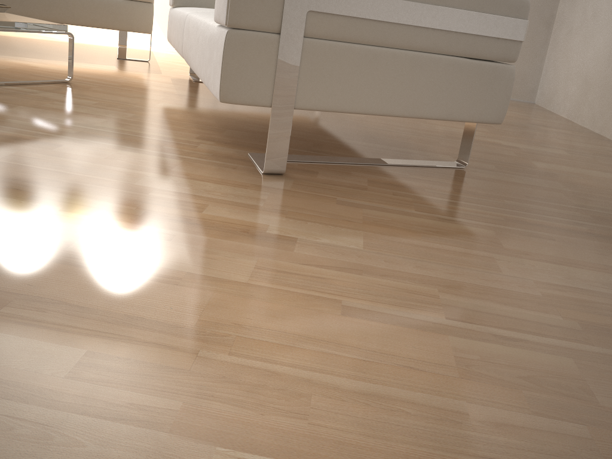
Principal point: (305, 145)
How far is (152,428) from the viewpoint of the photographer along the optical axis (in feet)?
1.77

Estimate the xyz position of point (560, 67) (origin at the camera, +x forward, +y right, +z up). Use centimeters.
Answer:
(376, 183, 56)

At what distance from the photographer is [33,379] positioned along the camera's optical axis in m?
0.58

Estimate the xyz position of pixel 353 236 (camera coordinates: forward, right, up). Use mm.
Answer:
(1088, 99, -190)

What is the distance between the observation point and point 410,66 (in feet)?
4.79

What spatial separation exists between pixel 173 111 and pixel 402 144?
90 cm

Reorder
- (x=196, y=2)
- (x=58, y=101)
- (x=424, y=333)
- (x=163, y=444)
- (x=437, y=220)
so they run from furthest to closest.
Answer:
(x=196, y=2), (x=58, y=101), (x=437, y=220), (x=424, y=333), (x=163, y=444)

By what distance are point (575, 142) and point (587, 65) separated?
0.96 metres

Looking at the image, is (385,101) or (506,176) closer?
(385,101)

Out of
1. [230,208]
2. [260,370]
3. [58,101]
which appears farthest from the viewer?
[58,101]

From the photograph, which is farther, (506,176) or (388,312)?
(506,176)

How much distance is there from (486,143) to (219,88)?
1.39 metres

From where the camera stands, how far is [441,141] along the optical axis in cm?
219

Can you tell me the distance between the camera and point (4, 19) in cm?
209

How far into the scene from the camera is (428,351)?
73 centimetres

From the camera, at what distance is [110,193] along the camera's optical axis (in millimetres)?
1135

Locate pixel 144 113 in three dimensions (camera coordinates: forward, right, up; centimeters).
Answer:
(193, -59, 12)

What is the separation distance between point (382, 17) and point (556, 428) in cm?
103

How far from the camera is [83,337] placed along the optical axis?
0.66m

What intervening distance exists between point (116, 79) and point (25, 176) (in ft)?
4.92

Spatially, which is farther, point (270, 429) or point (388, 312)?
point (388, 312)

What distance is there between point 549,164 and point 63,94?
192cm

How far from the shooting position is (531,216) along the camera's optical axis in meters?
1.38
